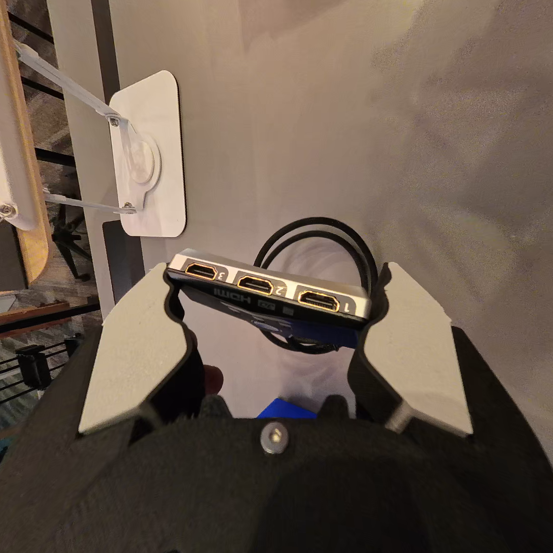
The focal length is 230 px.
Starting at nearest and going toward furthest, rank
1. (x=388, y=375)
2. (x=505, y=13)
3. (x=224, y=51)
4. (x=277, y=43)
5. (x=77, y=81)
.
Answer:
(x=388, y=375), (x=505, y=13), (x=277, y=43), (x=224, y=51), (x=77, y=81)

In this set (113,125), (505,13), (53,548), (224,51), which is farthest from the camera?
(113,125)

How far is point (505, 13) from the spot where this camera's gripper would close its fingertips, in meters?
0.243

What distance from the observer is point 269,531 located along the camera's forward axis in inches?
1.49

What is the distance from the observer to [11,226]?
0.221m

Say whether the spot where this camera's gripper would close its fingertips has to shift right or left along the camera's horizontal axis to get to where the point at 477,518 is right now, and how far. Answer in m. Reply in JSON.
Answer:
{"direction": "right", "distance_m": 0.034}

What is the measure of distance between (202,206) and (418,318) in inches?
12.47

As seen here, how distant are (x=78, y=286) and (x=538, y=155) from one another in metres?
2.711

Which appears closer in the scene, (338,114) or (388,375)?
(388,375)

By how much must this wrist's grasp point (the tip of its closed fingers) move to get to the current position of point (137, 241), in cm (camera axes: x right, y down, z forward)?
(-25.2, -5.3, 27.6)

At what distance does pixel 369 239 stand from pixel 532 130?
0.437 feet

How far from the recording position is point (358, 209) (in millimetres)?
235

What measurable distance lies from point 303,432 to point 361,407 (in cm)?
22.9

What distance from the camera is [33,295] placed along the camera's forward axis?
8.536 feet

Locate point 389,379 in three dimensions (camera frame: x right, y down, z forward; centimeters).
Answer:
(3.1, 2.8, 6.4)

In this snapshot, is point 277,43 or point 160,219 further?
point 160,219

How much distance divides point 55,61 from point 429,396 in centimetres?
278.3

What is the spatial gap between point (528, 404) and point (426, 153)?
22.9 centimetres

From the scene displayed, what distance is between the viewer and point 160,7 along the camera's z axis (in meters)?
0.310

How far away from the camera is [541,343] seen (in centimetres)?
18.5

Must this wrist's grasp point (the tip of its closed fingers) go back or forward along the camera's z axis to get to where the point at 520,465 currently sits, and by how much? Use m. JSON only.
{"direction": "back", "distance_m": 0.095}

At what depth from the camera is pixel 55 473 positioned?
47mm

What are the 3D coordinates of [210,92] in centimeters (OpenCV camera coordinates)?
(-8.3, -23.4, 29.5)

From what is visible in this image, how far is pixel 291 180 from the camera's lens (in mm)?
264

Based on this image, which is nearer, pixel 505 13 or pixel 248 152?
pixel 505 13

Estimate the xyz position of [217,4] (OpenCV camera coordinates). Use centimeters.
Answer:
(-6.8, -31.8, 27.1)

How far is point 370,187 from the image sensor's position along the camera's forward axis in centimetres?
22.7
